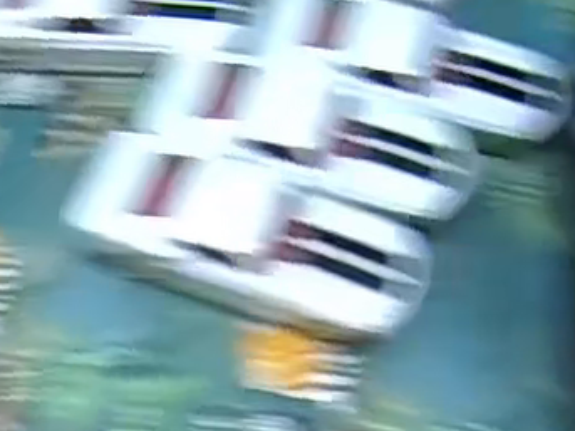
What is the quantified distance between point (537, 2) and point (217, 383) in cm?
25.1

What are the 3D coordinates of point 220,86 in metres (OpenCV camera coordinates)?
(-0.029, -0.056, 0.470)

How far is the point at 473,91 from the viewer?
0.481 metres

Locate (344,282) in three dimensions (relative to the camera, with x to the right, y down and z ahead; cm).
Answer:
(2.2, 2.6, 42.9)

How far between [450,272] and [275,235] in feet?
0.270

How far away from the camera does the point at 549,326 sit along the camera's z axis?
459 millimetres

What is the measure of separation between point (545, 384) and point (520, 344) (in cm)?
1.9

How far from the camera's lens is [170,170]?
440 mm

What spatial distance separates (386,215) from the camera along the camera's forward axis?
0.447 meters

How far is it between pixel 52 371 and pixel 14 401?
0.060 feet

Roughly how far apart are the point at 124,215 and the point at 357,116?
109 millimetres

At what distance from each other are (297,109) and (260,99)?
1.6cm

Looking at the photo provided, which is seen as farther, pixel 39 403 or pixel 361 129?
pixel 361 129

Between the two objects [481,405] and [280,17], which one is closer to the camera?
[481,405]

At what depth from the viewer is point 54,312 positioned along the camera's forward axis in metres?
0.434

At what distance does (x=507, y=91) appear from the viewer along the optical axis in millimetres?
493

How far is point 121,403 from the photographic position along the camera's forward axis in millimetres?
414

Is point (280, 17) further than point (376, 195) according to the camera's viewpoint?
Yes

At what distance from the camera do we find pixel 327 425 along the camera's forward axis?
0.422m

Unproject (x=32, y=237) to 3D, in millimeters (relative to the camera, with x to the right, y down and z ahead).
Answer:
(-105, 9, 450)

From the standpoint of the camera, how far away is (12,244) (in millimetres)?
450
